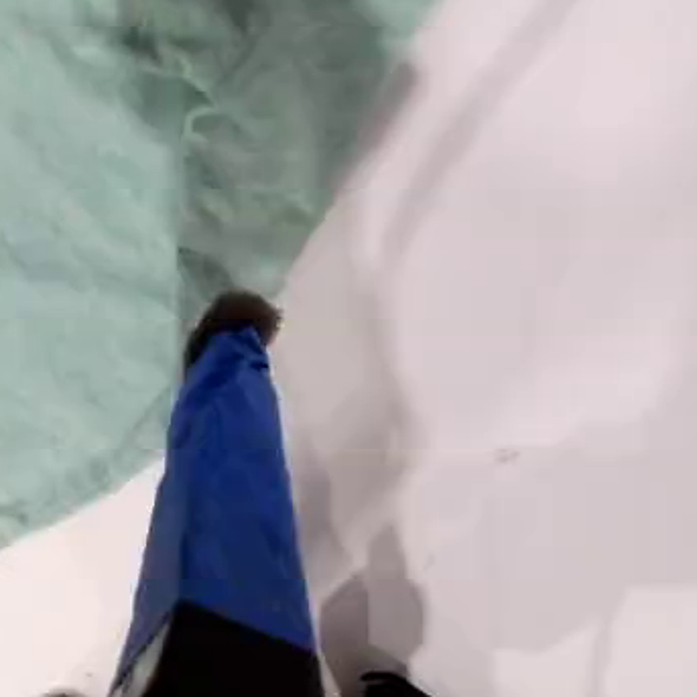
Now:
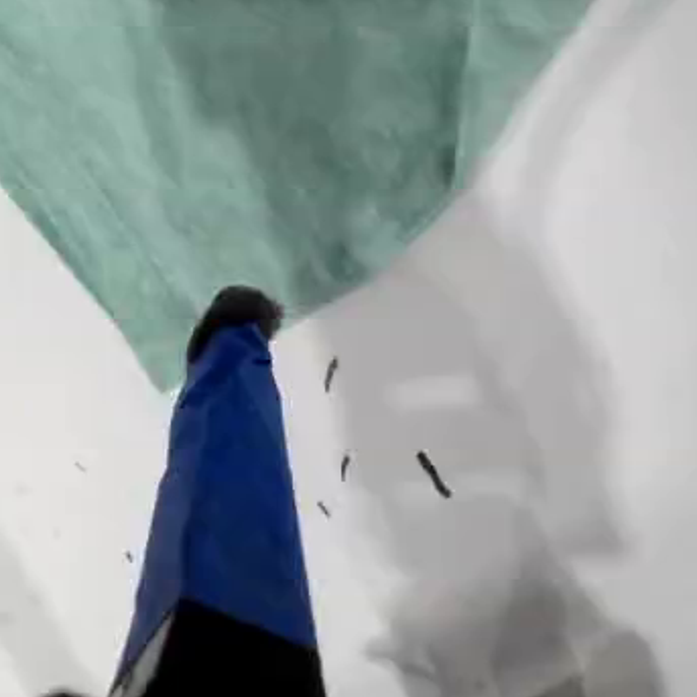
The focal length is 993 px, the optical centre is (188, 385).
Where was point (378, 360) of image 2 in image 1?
[137, 296]
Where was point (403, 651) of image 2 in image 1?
hidden
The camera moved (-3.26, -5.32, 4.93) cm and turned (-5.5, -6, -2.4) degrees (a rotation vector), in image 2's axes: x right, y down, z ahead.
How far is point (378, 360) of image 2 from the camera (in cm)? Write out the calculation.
In image 1: (137, 296)
Lens distortion: small
Without the rotation = (137, 296) rotated by (5.5, 6, 2.4) degrees = (247, 199)
Parallax in y = 199 − 360 = -161 px
Pixels from centre = 199 − 385 = -186 px
Depth = (focal length × move down − pixels from centre × move ahead) / parallax = (993 × (-5.32) − (-186) × 4.93) / (-161) = (-5282.76 − (-916.98)) / (-161) = -4365.78 / (-161) = 27.1 cm
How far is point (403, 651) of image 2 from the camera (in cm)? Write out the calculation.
In image 1: hidden, so can't triangulate
Estimated depth ≈ 31.2 cm
